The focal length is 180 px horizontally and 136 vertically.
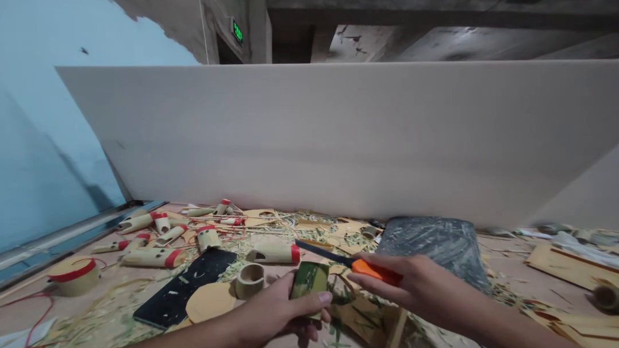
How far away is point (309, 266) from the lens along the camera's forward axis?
256 millimetres

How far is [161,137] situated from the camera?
1.745ft

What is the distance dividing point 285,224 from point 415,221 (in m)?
0.353

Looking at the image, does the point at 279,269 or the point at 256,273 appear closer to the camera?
the point at 256,273

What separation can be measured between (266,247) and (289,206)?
294mm

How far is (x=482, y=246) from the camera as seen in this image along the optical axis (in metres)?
0.480

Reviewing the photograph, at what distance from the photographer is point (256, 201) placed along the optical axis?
0.630 meters

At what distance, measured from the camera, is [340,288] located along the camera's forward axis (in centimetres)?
29.7

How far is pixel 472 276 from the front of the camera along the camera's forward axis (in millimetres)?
324

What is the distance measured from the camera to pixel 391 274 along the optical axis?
0.730 ft

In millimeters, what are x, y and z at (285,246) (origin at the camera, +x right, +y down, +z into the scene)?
(-49, 192, 337)

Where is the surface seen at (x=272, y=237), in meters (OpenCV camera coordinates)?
(-0.095, 0.217, 0.431)

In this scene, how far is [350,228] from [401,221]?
6.12 inches

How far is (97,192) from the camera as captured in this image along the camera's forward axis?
2.046 feet

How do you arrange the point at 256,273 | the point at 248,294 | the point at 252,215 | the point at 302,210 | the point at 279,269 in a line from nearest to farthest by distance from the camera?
the point at 248,294, the point at 256,273, the point at 279,269, the point at 252,215, the point at 302,210

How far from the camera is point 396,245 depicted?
0.410 metres

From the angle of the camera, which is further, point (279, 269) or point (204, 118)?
point (204, 118)

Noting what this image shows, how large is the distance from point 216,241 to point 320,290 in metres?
0.257

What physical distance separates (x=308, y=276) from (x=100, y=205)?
91.3cm

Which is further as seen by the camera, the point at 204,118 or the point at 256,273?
the point at 204,118

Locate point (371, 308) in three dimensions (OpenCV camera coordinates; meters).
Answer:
(0.095, 0.275, 0.263)

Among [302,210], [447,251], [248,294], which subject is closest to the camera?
[248,294]

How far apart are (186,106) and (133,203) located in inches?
19.02
